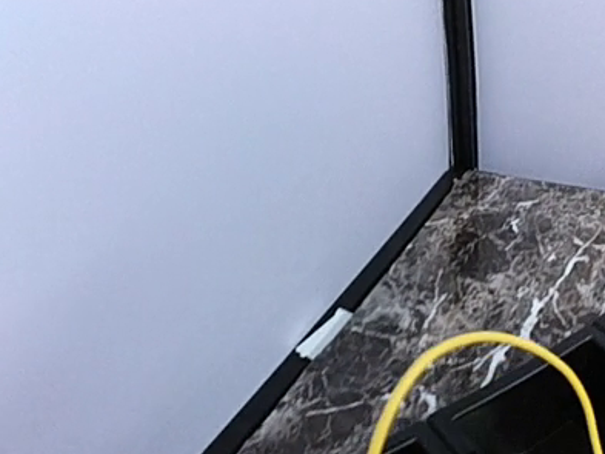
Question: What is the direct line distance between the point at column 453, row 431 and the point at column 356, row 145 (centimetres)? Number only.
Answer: 31.2

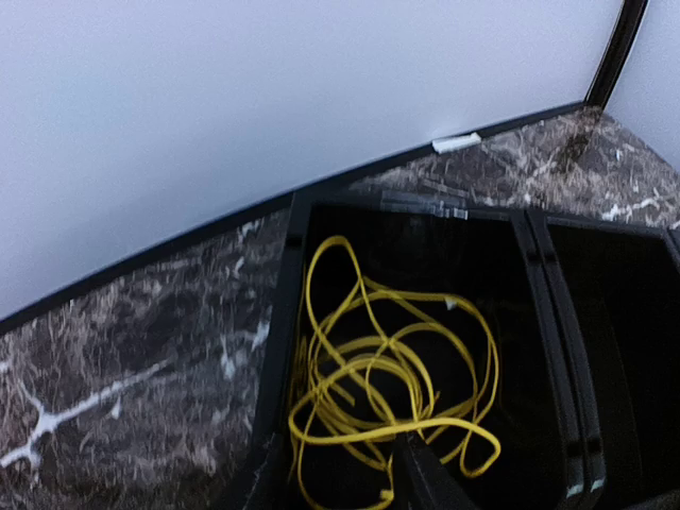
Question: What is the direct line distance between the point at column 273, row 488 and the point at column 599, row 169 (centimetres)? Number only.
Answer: 44.1

